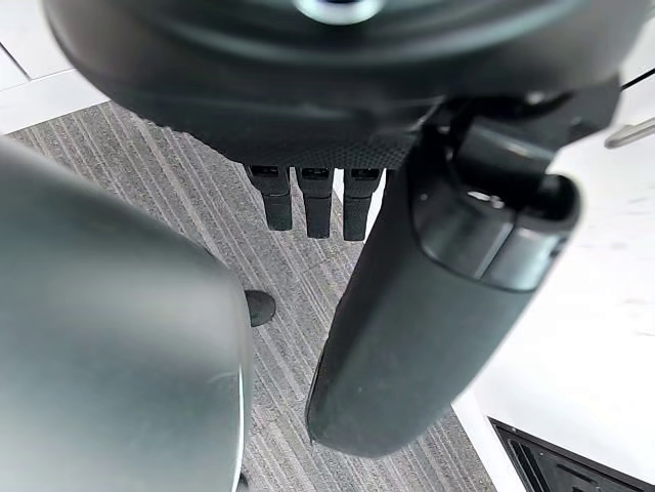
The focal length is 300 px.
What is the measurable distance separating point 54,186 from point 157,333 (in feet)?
0.144

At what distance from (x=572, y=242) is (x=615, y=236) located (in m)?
0.035

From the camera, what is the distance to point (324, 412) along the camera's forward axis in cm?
6.5

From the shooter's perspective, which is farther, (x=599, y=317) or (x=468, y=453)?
(x=468, y=453)

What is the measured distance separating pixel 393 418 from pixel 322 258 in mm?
571

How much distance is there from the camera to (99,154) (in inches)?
21.01

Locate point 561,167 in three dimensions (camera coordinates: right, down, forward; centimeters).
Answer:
(18.9, -8.0, 26.4)

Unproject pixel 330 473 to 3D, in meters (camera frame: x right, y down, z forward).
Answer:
(-0.023, 0.400, 0.576)

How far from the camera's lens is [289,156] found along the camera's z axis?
79mm

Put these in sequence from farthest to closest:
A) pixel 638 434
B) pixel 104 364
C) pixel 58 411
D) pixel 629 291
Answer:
pixel 638 434 > pixel 629 291 > pixel 104 364 > pixel 58 411

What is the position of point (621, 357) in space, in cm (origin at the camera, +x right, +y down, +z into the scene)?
(27.9, 9.6, 30.3)

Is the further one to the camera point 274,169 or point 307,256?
point 307,256

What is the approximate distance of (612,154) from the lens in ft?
0.751

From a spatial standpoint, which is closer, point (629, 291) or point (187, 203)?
point (629, 291)

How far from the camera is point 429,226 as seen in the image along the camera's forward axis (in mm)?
43

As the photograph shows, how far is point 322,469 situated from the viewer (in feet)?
1.877

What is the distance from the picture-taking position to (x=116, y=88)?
0.049m

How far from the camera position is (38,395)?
0.038 metres

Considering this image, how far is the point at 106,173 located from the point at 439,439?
827 mm

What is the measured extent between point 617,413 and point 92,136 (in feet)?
2.837

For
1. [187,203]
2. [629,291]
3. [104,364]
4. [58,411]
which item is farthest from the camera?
[187,203]

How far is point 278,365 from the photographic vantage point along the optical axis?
57.4cm
